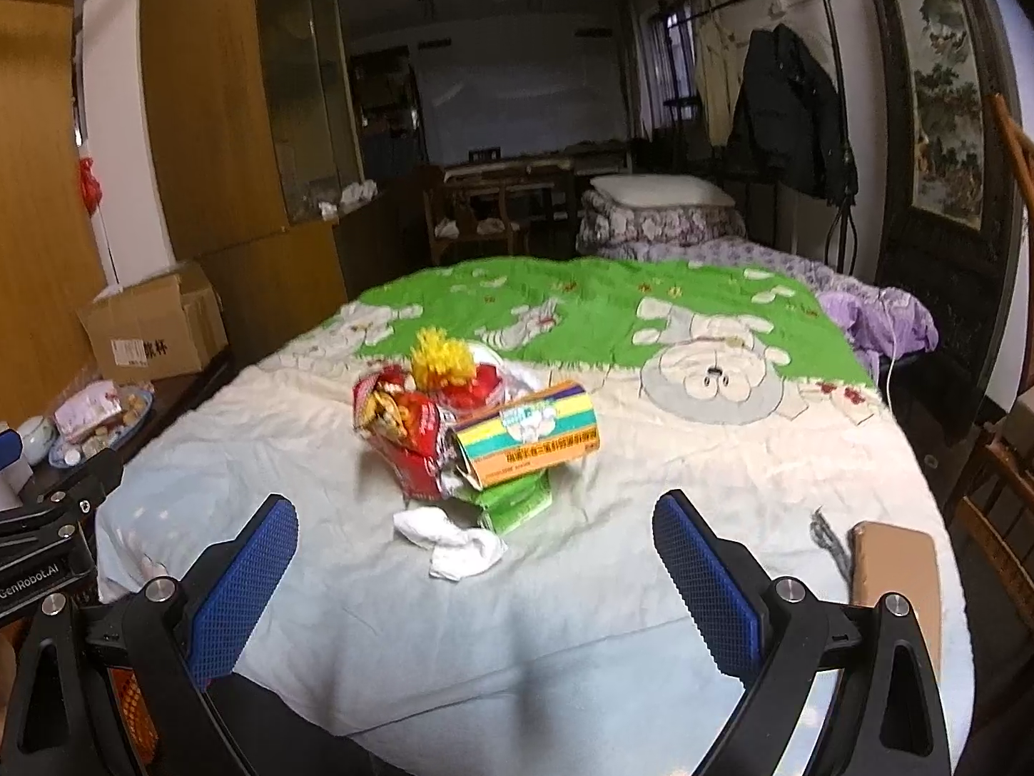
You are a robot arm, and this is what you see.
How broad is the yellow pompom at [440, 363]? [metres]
0.047
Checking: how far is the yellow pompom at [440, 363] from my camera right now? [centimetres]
33.7
